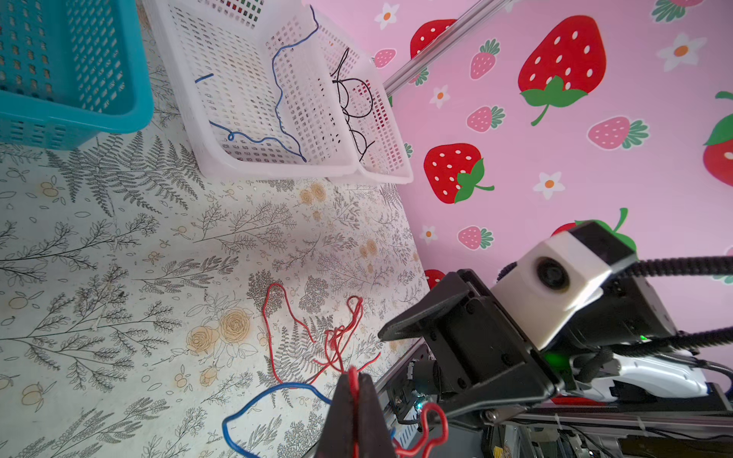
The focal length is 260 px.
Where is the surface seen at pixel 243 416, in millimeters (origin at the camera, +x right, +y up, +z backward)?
(-132, -194, -302)

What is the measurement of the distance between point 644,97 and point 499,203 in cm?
32.8

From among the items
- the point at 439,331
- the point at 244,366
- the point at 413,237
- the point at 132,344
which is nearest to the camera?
the point at 439,331

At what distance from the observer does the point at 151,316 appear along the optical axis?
26.3cm

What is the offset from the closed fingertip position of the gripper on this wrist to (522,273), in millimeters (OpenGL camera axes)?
(113, 30, -77)

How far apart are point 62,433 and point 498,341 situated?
343 millimetres

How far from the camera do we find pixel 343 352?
1.469 ft

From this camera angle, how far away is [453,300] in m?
0.200

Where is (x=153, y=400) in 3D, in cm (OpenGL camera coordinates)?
(-19.5, -14.4, -24.6)

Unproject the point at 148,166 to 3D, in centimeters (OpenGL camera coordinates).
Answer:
(-24.4, 8.2, -30.1)

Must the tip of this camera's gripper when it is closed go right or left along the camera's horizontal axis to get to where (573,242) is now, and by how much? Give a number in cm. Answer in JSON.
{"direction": "right", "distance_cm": 12.5}

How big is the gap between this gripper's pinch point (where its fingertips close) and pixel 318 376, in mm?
338

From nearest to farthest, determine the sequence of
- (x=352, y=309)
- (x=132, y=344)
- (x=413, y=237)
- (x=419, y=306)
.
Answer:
(x=419, y=306) < (x=132, y=344) < (x=352, y=309) < (x=413, y=237)

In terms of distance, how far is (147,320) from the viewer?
26.1cm

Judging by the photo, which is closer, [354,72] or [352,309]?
[352,309]

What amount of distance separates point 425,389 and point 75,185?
61.1 cm

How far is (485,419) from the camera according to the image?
7.35 inches

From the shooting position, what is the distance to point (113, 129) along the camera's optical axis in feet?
0.639

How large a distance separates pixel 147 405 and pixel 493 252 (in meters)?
0.779

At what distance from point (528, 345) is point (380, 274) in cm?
43.2

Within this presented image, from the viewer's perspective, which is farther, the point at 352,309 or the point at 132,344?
the point at 352,309

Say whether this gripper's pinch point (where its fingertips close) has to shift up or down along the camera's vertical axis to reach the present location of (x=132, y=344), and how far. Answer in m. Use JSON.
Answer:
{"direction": "down", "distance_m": 0.043}

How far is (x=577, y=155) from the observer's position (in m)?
0.610

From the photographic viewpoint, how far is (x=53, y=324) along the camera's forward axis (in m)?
0.213

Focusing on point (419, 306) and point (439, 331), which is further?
point (439, 331)

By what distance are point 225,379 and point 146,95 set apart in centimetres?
28.0

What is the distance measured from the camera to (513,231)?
2.299 ft
